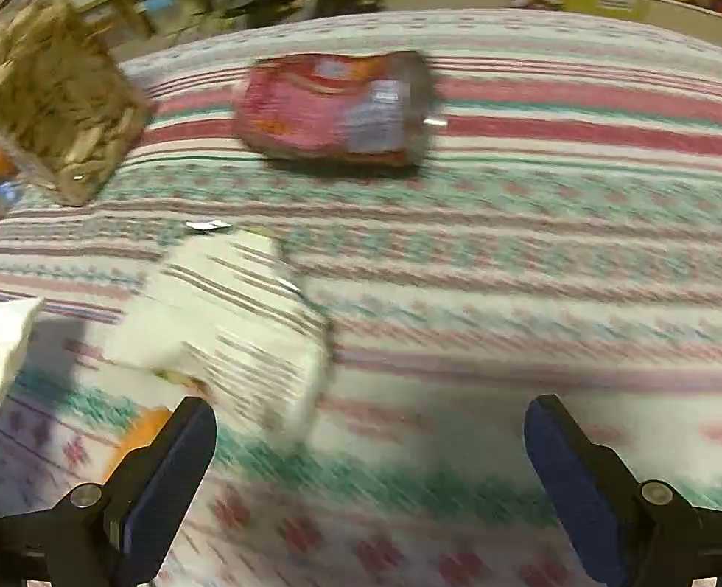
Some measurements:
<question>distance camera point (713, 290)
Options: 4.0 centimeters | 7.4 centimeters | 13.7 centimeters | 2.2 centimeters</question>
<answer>13.7 centimeters</answer>
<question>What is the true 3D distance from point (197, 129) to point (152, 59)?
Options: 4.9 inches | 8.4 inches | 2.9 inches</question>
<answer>4.9 inches</answer>
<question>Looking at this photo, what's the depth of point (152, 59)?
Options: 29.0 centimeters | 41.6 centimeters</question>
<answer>29.0 centimeters</answer>
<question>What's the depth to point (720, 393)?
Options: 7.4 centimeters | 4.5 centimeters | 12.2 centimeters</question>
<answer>12.2 centimeters</answer>
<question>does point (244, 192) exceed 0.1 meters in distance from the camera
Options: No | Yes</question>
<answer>Yes</answer>
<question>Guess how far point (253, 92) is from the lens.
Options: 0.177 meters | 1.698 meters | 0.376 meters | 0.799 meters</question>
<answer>0.177 meters</answer>
